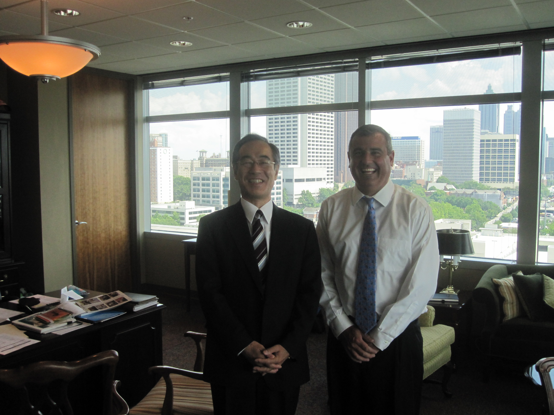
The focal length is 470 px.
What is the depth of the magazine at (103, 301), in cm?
285.4
